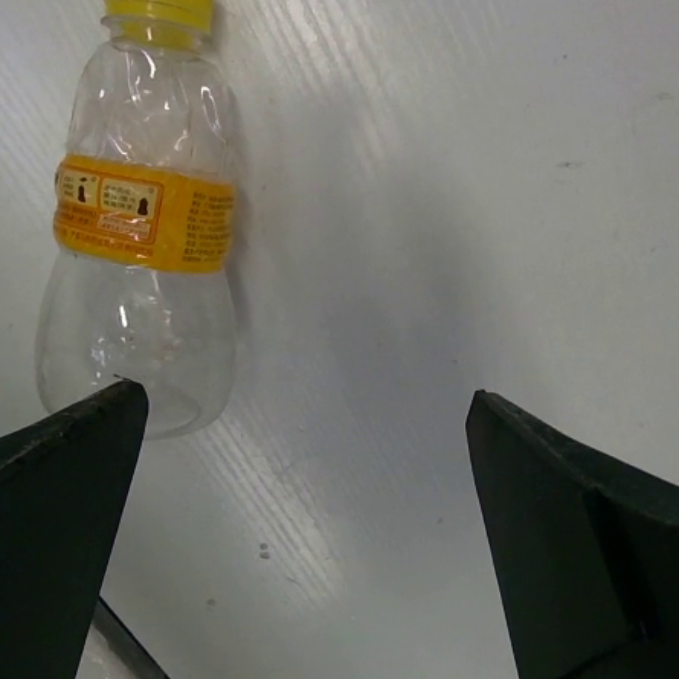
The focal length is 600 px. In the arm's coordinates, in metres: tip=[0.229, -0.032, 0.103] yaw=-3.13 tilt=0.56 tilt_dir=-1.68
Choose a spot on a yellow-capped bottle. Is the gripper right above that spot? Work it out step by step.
Yellow-capped bottle: pixel (136, 304)
Where the gripper would land: (296, 297)
Offset right in the picture ≈ -0.053 m
Offset up in the picture ≈ 0.010 m
Picture right, in the arm's axes = (cos(yaw), sin(yaw)) = (cos(-3.13), sin(-3.13)) = (-1.000, -0.012)
Picture up, in the arm's axes = (-sin(yaw), cos(yaw)) = (0.012, -1.000)
Move = offset right × picture right + offset up × picture up = -0.053 × (-1.000, -0.012) + 0.010 × (0.012, -1.000) = (0.053, -0.009) m
Target = tip + move = (0.229, -0.032) + (0.053, -0.009) = (0.282, -0.041) m
Distance to move = √(0.053² + (-0.009)²) = 0.054 m
Lined up (within 0.02 m)? 0.054 ≥ 0.02, so no
